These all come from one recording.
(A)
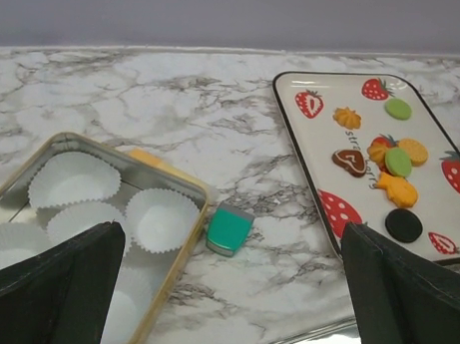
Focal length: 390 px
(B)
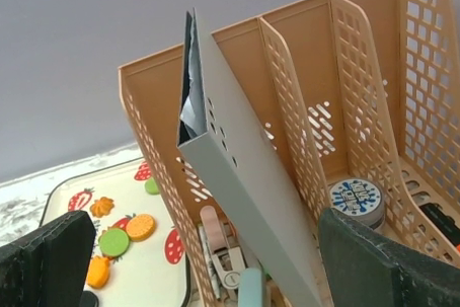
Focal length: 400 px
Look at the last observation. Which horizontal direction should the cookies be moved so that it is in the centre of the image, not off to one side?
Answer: right
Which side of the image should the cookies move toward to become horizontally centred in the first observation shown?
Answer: left
